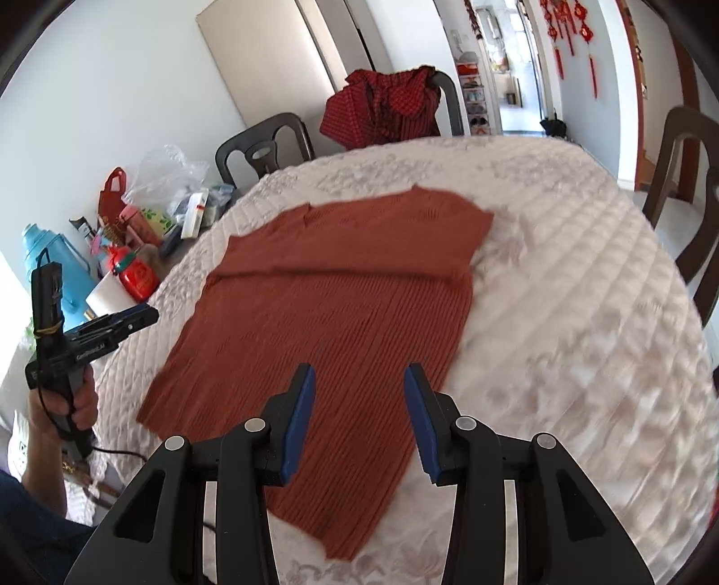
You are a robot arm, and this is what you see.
(1) Identify the one closer to the camera: the spot at pixel x=180, y=445 or the spot at pixel x=173, y=259.
Solution: The spot at pixel x=180, y=445.
(2) Identify the one closer to the camera: the spot at pixel x=485, y=219 or the spot at pixel x=351, y=162.
Solution: The spot at pixel x=485, y=219.
(3) Identify the one closer to the camera: the spot at pixel x=187, y=306 or the spot at pixel x=318, y=336.
Solution: The spot at pixel x=318, y=336.
(4) What is the true 3D distance from the spot at pixel x=419, y=343 to the spot at pixel x=187, y=306 (centimetres)? Spell it out.
Solution: Thirty-five centimetres.
(5) The spot at pixel x=419, y=343 is how far from the camera (centimetres)? Spell it out.
Solution: Nineteen centimetres.
(6) what is distance between the spot at pixel x=173, y=259 and the spot at pixel x=180, y=445
Give it in centimetres. Spell it out.
Solution: Sixty-eight centimetres.
(7) What distance separates the spot at pixel x=485, y=219 from the spot at pixel x=318, y=336 (centimetres)? Spell it out.
Solution: Twenty-one centimetres.
